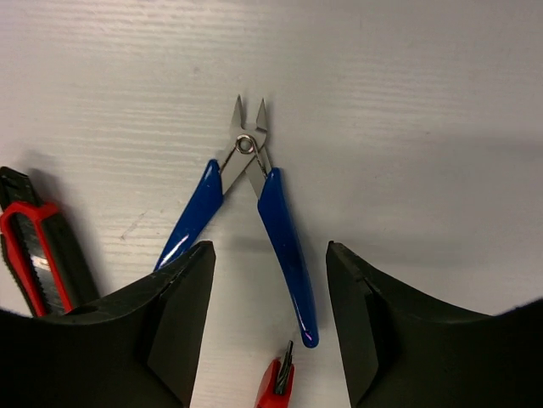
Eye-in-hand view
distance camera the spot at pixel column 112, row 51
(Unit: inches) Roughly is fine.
6
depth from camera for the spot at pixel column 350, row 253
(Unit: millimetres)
123
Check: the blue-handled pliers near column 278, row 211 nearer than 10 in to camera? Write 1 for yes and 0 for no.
1
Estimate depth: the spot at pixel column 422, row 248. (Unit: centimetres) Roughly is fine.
16
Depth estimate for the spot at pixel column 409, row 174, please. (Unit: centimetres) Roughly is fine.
15
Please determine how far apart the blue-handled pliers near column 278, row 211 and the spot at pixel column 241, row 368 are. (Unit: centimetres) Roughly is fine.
10
